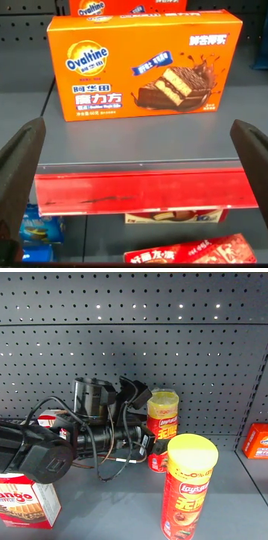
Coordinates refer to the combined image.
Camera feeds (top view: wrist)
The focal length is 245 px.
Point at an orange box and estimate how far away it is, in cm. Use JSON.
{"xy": [142, 63], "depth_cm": 23.9}
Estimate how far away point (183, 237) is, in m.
0.59
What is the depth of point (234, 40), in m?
0.23
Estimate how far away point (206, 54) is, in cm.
23.7
